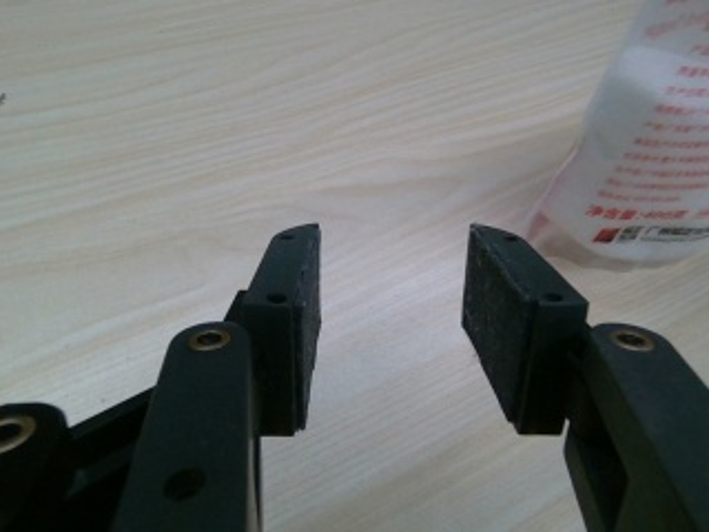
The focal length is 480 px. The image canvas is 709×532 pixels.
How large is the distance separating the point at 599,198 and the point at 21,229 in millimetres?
223

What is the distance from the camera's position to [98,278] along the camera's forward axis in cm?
18.3

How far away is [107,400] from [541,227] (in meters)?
0.168

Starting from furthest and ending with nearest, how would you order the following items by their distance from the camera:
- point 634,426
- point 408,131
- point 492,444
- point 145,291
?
point 408,131
point 145,291
point 492,444
point 634,426

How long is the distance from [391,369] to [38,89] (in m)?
0.231

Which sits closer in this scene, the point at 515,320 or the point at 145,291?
the point at 515,320

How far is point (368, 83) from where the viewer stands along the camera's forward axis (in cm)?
27.2

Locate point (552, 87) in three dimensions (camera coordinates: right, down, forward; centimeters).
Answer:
(11.9, -10.7, 28.5)

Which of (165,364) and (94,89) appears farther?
(94,89)

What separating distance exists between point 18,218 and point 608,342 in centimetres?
21.9

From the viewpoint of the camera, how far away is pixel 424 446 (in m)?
0.154

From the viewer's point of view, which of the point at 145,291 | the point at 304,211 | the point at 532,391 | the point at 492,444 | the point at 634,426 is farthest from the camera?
the point at 304,211

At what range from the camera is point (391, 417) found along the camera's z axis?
159mm

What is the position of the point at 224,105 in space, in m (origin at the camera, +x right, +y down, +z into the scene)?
(-0.068, -0.084, 0.251)

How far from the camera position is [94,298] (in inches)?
7.01

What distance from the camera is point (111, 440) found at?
6.8cm

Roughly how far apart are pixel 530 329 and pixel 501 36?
29.8 cm

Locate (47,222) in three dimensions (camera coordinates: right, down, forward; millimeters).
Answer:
(-126, -18, 197)

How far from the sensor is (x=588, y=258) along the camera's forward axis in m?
0.198

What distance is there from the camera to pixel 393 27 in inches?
12.29

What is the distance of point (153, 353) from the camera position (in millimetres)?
167

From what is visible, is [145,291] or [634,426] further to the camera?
[145,291]

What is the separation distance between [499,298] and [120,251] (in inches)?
6.23
